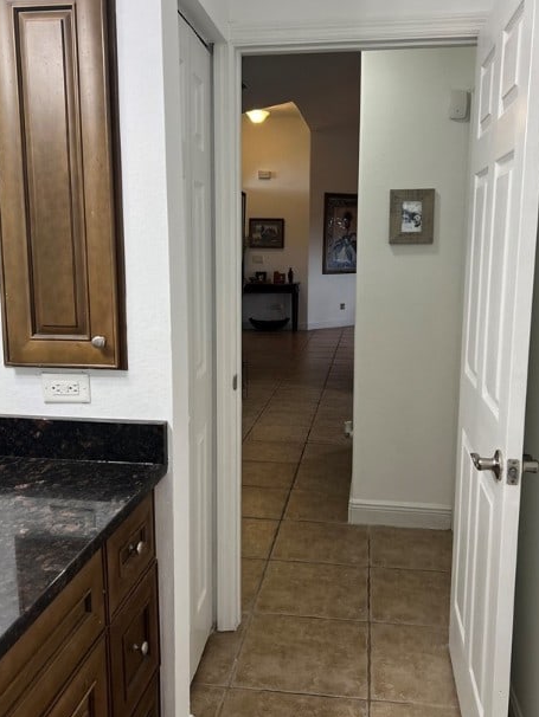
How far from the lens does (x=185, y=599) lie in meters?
1.79

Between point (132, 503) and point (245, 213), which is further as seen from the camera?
point (245, 213)

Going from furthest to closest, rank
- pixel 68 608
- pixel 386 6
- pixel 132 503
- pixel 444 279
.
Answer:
pixel 444 279
pixel 386 6
pixel 132 503
pixel 68 608

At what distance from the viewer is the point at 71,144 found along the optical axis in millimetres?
1486

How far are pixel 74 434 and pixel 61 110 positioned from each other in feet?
2.56

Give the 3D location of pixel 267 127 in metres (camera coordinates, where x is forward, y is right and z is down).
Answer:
(9.17, -0.03, -3.34)

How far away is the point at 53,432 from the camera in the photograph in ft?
5.35

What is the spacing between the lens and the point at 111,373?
160 centimetres

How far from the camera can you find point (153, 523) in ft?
5.29

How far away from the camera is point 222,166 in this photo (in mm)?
2107

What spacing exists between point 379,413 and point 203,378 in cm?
133

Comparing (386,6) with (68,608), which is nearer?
(68,608)

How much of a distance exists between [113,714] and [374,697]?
1026 mm

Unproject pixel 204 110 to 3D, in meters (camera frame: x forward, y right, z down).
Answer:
(2.00, -0.20, -0.78)

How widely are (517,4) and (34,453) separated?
1.57m

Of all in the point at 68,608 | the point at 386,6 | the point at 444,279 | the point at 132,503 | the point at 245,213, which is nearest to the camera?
the point at 68,608

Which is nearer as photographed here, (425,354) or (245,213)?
(425,354)

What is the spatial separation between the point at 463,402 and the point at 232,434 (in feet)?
2.62

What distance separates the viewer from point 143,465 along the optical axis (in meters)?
1.59

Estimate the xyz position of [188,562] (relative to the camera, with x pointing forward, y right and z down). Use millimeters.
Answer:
(1882, -233, 590)

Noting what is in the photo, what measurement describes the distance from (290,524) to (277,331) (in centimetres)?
637

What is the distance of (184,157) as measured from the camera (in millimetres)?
1794

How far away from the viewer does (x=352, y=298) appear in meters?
10.0
